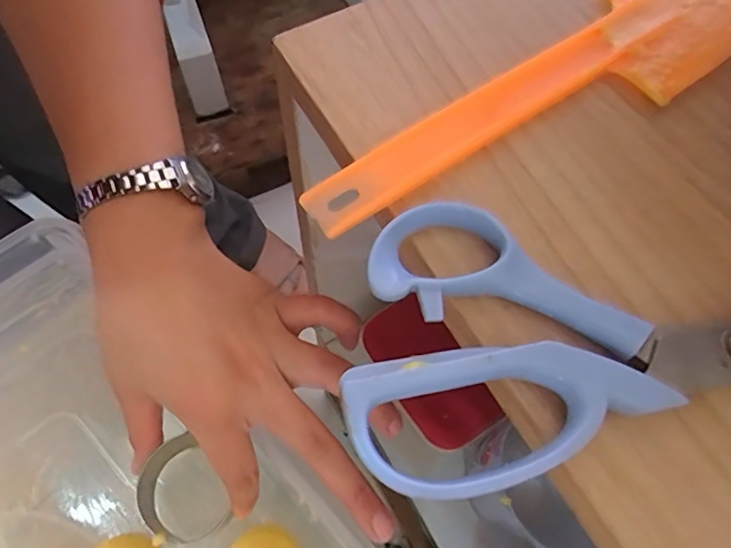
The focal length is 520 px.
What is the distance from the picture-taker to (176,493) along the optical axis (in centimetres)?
29.1

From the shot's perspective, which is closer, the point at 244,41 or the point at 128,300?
the point at 128,300

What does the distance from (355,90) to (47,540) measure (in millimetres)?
281

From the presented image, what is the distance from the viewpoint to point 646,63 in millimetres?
197

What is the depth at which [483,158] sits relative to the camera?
0.613ft

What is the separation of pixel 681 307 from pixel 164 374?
0.626ft

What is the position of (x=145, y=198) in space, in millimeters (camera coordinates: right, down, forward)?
(-96, -33, 222)

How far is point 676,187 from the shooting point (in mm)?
184

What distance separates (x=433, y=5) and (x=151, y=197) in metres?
0.145

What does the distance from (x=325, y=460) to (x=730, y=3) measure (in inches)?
9.53

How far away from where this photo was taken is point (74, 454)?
0.964 ft

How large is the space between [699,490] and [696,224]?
3.35 inches

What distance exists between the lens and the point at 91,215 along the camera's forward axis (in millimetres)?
219

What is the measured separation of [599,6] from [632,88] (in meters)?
0.044

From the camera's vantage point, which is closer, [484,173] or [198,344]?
[484,173]

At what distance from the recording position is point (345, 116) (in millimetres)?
191

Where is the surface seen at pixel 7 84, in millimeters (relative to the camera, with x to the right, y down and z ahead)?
(-335, -178, 469)

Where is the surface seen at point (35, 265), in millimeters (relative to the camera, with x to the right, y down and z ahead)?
(-195, -5, 299)

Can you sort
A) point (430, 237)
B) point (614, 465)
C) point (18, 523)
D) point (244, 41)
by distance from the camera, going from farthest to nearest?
point (244, 41) → point (18, 523) → point (430, 237) → point (614, 465)

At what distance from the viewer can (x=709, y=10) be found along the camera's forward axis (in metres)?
0.205

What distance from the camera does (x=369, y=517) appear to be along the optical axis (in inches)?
8.67

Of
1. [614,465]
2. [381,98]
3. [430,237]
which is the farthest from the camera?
[381,98]
